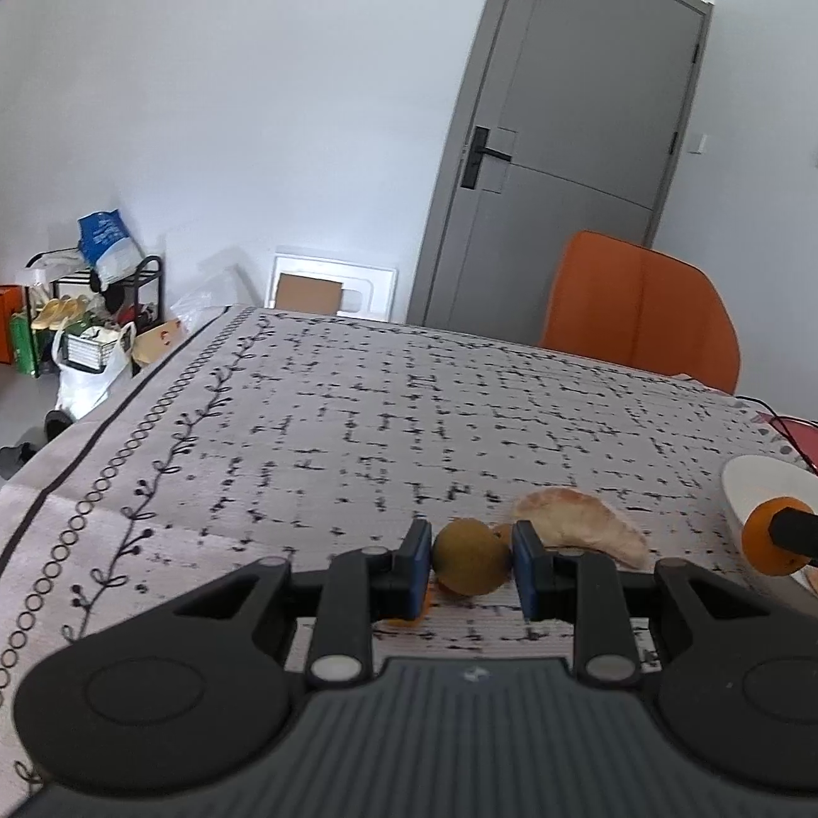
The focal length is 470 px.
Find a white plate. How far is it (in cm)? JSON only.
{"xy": [753, 478], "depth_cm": 34.1}
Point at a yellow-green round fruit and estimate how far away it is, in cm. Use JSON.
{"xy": [470, 555], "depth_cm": 12.8}
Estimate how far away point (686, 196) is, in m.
1.49
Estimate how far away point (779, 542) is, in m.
0.17
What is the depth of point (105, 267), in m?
1.20
